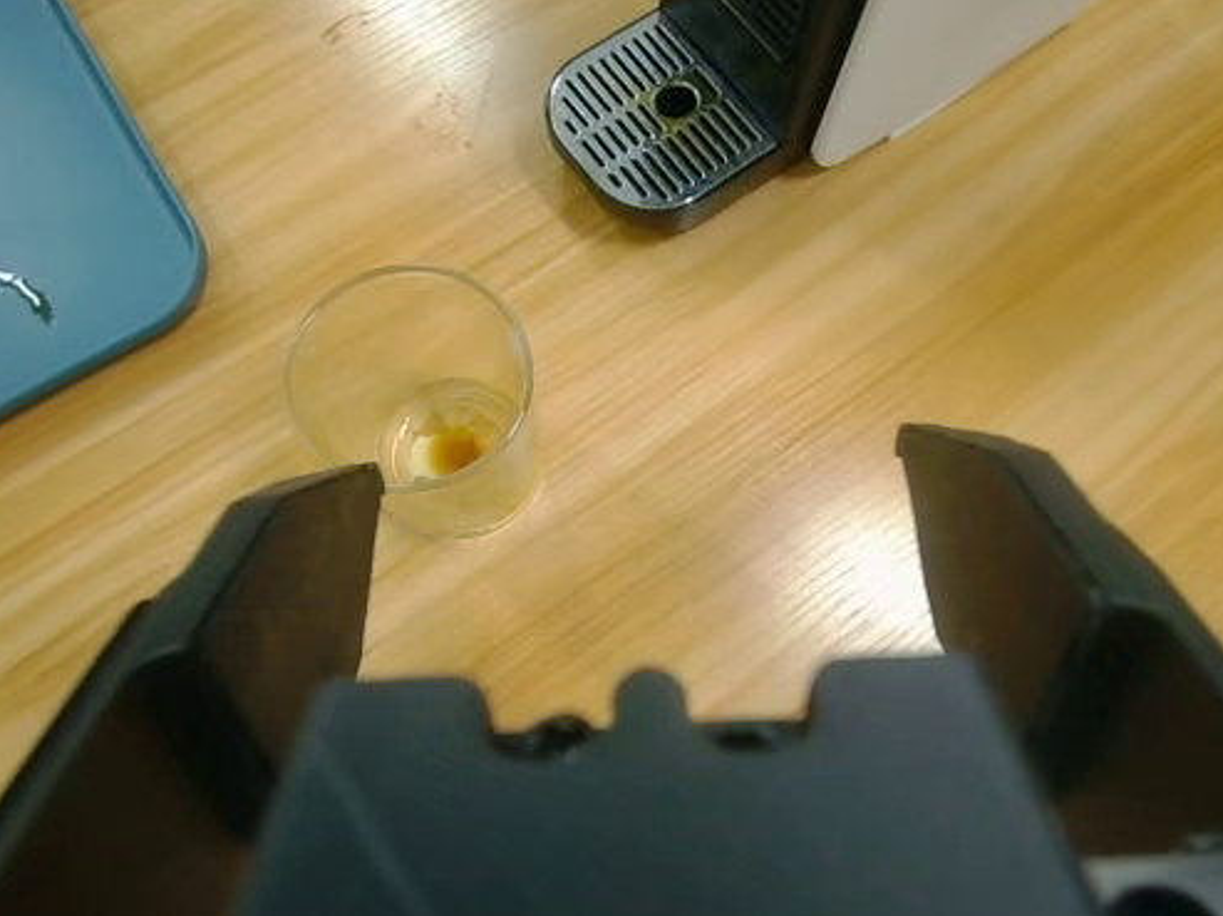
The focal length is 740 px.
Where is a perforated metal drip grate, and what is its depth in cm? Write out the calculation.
Position in the image: (643, 112)
Opposite edges: (588, 50), (711, 193)
Span in the image = sqrt((711 - 588)**2 + (193 - 50)**2) = 189 px
Real span ~ 8.3 cm
Distance = focal length * real span / span in the image = 740 * 8.3 / 189 = 32.5 cm
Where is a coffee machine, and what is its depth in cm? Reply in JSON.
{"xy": [829, 8], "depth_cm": 24.4}
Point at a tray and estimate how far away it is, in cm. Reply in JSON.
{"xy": [8, 239], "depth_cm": 30.3}
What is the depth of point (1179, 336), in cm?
32.7
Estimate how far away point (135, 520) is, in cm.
28.3
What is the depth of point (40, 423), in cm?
28.9
